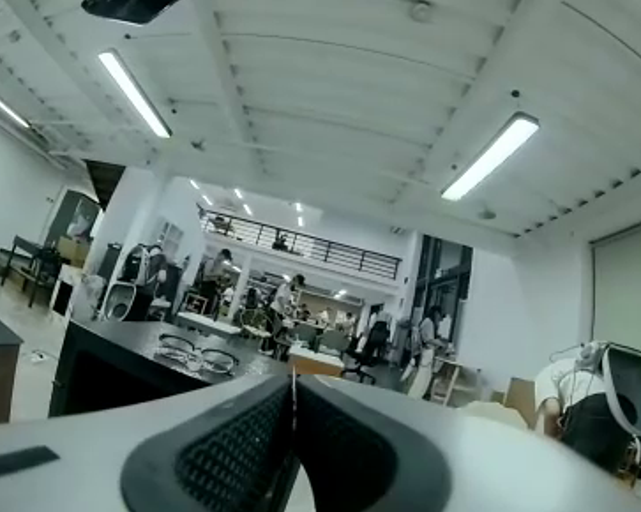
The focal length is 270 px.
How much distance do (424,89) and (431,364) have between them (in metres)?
3.694

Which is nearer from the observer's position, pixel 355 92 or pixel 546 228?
pixel 355 92

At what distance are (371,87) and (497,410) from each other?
361.6cm

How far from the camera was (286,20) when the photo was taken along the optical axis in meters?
1.388

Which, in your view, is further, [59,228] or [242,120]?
[59,228]

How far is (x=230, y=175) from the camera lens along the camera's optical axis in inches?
137.13

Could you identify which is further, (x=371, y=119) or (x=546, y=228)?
(x=546, y=228)

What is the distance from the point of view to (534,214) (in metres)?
2.727

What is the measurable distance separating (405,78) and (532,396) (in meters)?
3.494

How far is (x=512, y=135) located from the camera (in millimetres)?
1438

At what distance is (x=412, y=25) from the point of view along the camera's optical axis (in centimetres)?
125.9

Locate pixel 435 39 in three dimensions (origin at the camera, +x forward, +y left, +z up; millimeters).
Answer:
(1307, -736, 1328)

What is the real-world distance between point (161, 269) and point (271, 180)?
5.989 ft

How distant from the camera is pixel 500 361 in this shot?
10.552 feet

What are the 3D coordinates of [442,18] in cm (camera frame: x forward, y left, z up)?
(115.8, -73.5, 136.4)

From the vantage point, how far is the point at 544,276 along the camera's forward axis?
279.1cm

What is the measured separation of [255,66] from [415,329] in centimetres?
396.2

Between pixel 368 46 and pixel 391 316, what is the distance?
4.193 metres

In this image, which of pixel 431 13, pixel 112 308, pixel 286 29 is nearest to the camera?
pixel 431 13

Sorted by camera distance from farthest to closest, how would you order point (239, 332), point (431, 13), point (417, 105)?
point (239, 332) > point (417, 105) > point (431, 13)

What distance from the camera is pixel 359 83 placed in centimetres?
181.3

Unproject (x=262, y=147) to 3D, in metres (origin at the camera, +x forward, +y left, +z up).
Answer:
(2.676, 0.618, 1.168)

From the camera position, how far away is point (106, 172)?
136.29 inches
